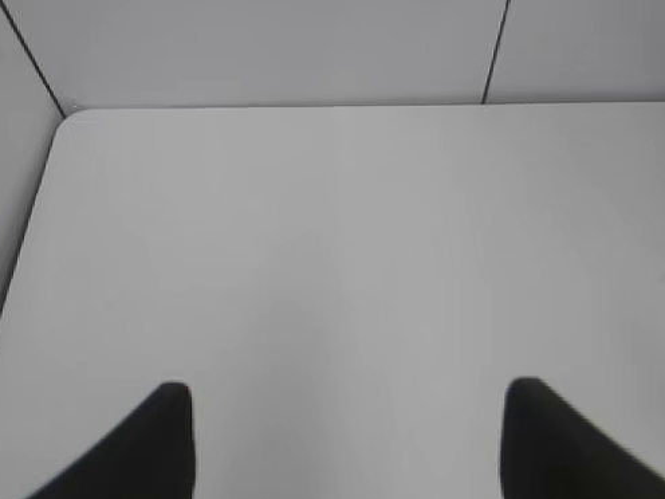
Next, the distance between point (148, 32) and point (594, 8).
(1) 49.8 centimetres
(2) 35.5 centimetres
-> 2
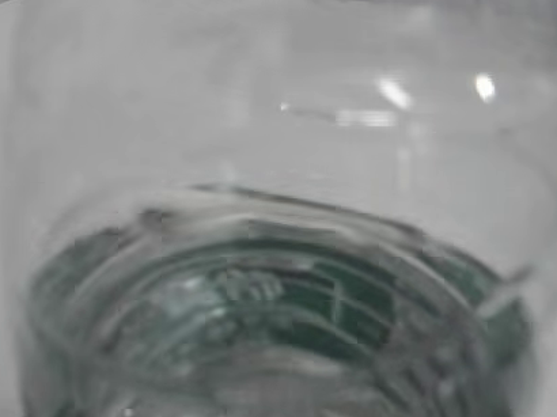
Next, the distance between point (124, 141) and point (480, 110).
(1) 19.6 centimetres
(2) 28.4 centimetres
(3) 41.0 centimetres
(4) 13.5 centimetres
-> 1
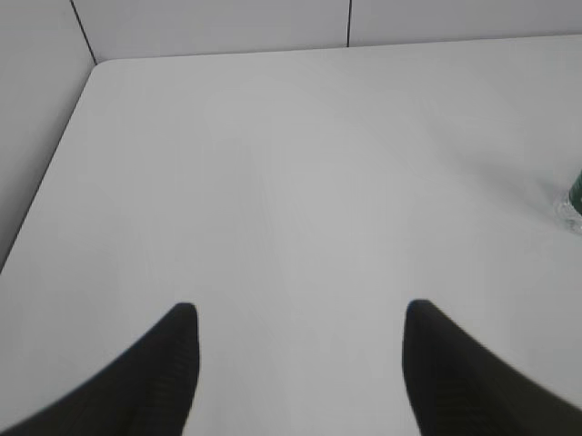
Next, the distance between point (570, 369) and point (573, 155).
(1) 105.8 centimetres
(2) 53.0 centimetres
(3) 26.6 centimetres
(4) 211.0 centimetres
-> 3
